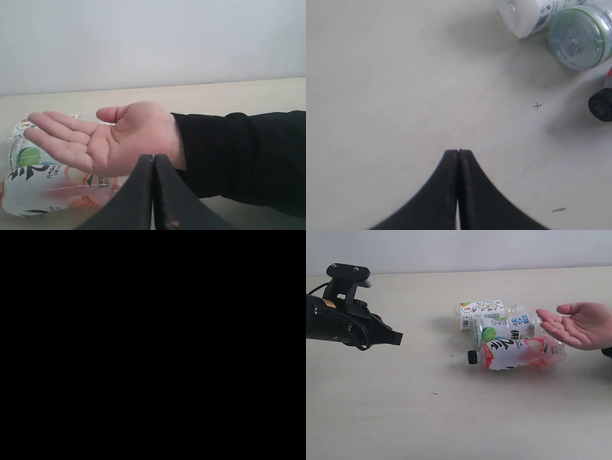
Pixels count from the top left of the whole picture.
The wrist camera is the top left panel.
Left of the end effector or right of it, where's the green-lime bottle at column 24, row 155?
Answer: To bring the tool in line with the green-lime bottle at column 24, row 155, nudge it left.
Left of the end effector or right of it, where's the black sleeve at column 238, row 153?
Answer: To bring the tool in line with the black sleeve at column 238, row 153, nudge it right.
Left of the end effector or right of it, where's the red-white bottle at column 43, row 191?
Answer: To bring the tool in line with the red-white bottle at column 43, row 191, nudge it left.
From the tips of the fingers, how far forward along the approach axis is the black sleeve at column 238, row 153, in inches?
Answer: The black sleeve at column 238, row 153 lies ahead of the gripper tips, along the gripper axis, by 3.1 in.
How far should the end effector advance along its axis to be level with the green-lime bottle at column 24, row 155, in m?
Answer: The forward offset of the green-lime bottle at column 24, row 155 from the gripper's fingertips along the gripper's axis is 0.221 m.
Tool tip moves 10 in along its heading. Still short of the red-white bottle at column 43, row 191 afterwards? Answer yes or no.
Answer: no
